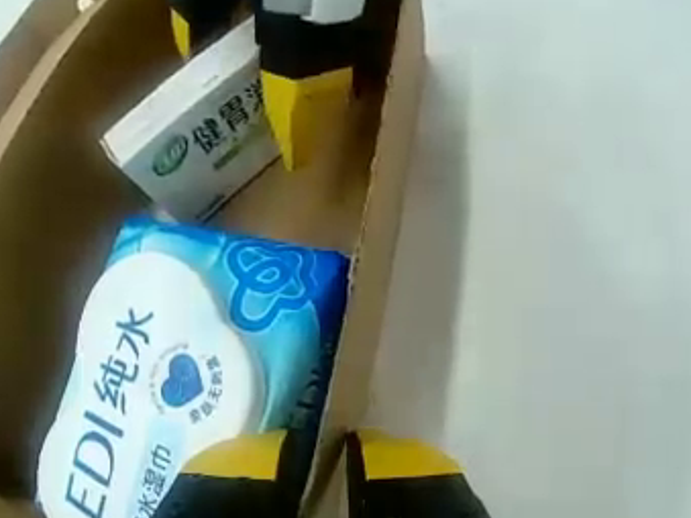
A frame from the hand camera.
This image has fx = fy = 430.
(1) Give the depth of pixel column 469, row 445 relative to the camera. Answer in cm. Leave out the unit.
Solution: 15.2
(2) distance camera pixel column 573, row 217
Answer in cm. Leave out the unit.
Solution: 17.9
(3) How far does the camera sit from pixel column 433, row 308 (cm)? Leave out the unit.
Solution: 17.6
